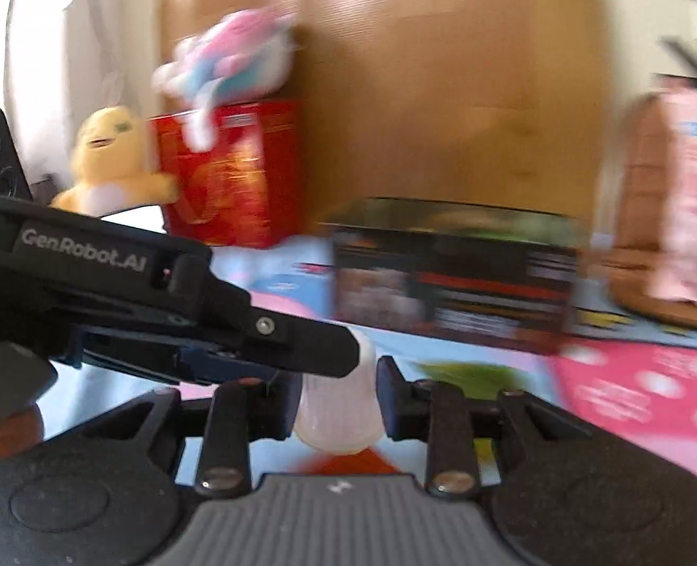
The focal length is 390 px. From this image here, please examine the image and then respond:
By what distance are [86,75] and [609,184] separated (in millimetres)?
929

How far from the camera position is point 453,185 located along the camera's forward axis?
47.9 centimetres

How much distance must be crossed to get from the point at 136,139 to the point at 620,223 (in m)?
0.633

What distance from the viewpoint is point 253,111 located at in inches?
17.17

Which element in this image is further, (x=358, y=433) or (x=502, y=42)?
(x=502, y=42)

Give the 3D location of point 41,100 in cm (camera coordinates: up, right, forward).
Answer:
(41.2, -69.7, 62.3)

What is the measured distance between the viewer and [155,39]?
0.594 metres

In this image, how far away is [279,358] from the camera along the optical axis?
4.34 inches

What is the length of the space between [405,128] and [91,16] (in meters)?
0.713

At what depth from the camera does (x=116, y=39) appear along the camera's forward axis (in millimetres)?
618

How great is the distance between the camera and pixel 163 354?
0.147 metres

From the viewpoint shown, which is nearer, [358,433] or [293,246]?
[358,433]

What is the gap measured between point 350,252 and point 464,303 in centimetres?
9.2

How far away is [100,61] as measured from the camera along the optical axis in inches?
24.05

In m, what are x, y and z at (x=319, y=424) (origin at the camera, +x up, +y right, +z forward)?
(-0.049, -0.010, 0.132)

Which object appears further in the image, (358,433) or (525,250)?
(525,250)

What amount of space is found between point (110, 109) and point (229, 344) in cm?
52.0

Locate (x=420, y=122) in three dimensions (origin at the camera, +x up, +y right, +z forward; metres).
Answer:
(0.199, 0.091, 0.459)

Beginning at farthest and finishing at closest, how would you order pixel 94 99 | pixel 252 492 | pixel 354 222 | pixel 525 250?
1. pixel 94 99
2. pixel 354 222
3. pixel 525 250
4. pixel 252 492

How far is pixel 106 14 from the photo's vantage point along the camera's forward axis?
0.577m

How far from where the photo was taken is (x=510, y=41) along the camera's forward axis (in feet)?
1.176

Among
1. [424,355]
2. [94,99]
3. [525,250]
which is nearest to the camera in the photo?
[525,250]

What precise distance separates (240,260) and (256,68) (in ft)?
0.785
